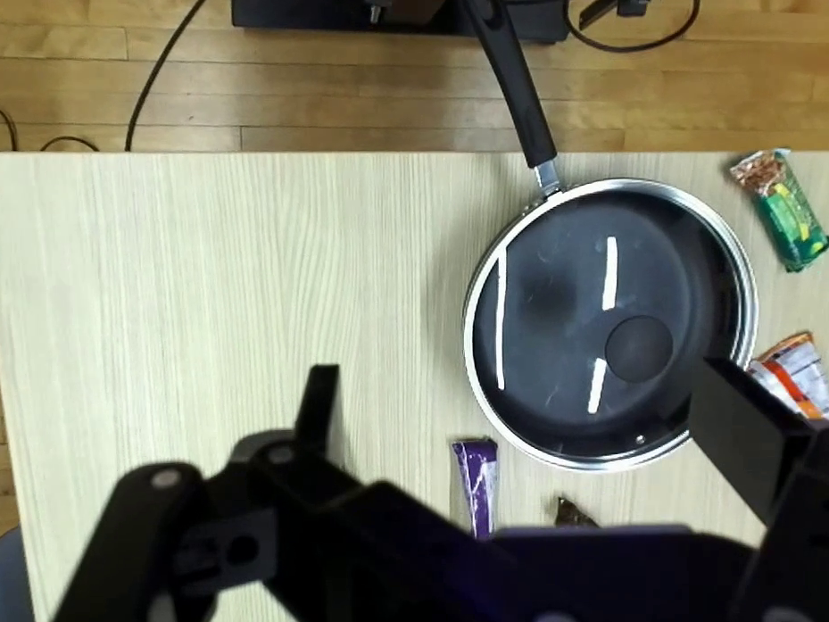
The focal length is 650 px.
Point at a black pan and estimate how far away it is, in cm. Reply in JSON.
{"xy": [558, 286], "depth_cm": 64.2}
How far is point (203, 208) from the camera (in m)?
0.60
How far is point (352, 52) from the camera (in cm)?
130.3
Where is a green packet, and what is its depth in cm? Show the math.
Pixel: (785, 211)
Opposite edges: (752, 153), (816, 259)
Size in the image = sqrt((816 - 752)^2 + (259 - 153)^2) = 124 px
Real size: about 12.1 cm
Distance = focal length * real size / size in the image = 650 * 12.1 / 124 = 63.4 cm
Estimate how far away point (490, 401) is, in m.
0.66
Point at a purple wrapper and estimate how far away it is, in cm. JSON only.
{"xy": [478, 482], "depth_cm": 67.3}
